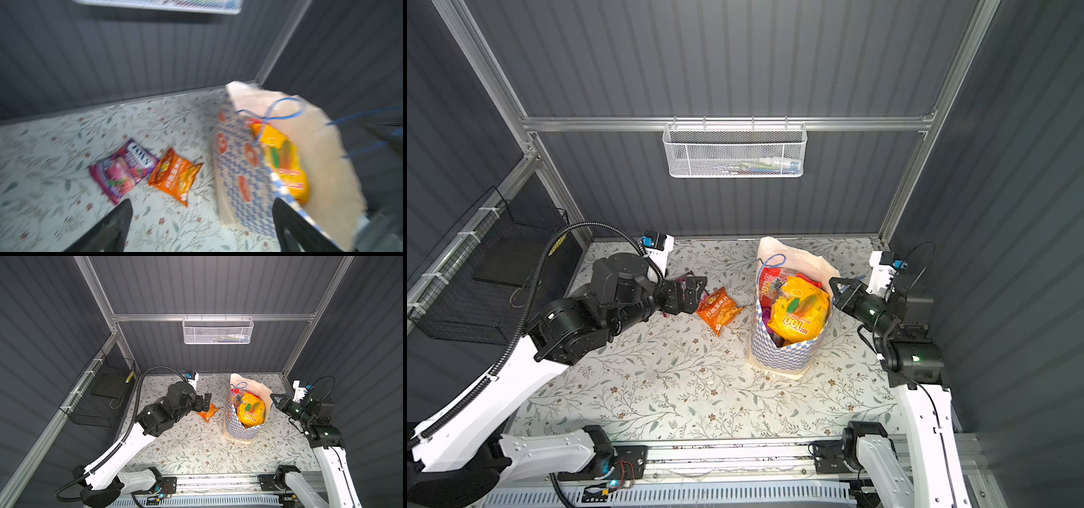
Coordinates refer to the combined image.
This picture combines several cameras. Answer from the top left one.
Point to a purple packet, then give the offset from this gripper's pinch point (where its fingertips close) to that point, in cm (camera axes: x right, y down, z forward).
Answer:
(124, 168), offset (-22.8, 6.6, 32.4)

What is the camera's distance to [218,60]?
0.667 m

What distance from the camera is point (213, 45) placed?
59.7 centimetres

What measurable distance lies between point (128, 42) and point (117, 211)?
528 millimetres

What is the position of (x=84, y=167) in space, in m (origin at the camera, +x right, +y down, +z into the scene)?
(-0.360, 0.120, 0.431)

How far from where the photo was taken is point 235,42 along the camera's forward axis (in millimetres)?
631

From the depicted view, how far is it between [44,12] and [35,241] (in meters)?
0.512

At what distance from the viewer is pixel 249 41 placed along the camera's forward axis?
655 mm

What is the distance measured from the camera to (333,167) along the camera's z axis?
0.288m

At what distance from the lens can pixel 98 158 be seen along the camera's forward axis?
0.453 m

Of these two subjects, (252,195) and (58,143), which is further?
(58,143)

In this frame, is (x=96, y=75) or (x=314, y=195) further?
(x=96, y=75)

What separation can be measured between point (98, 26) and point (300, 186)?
655mm

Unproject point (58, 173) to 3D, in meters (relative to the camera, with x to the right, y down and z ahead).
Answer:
(-0.418, 0.131, 0.410)

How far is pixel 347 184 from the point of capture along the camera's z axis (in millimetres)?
256

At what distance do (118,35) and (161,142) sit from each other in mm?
350

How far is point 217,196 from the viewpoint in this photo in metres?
0.452

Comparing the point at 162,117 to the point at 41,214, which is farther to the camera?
the point at 162,117
